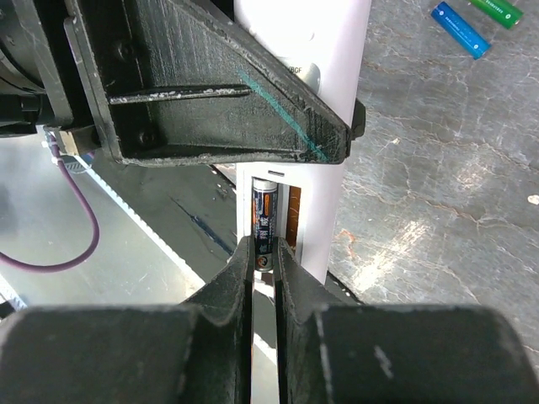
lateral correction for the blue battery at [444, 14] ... 11.7 cm right
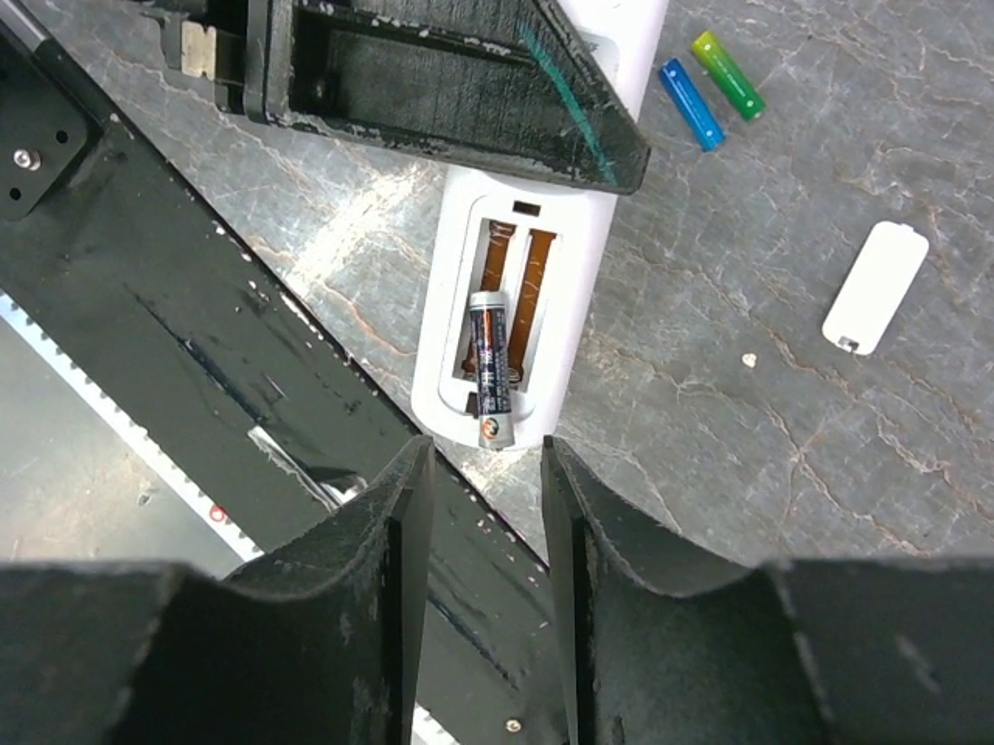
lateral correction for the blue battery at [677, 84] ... 8.6 cm right
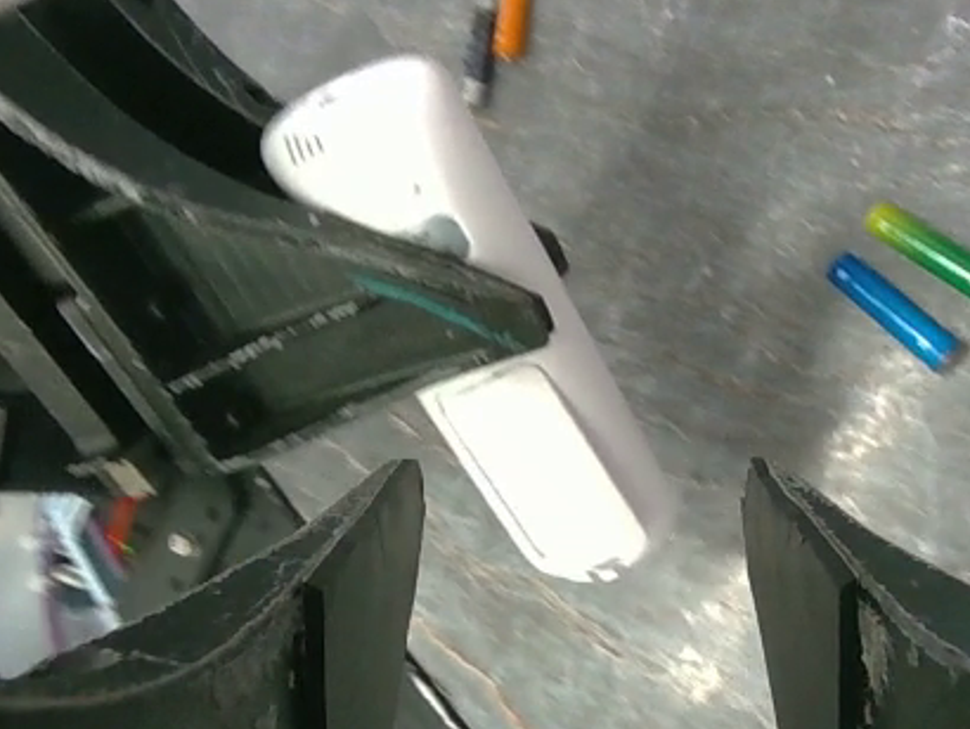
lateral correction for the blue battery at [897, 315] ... 8.8 cm right
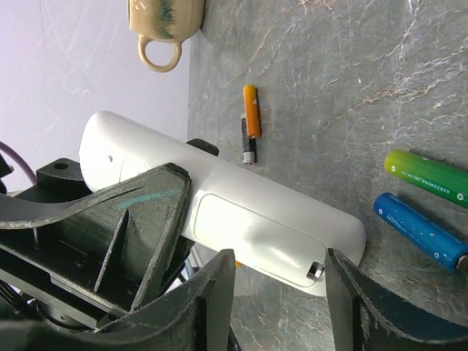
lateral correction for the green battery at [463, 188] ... 5.6 cm right
